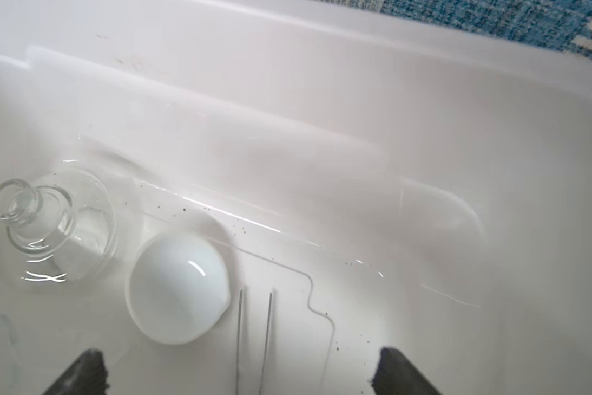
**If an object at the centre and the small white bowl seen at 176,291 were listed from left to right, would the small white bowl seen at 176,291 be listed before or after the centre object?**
before

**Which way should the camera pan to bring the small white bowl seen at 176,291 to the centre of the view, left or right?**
left

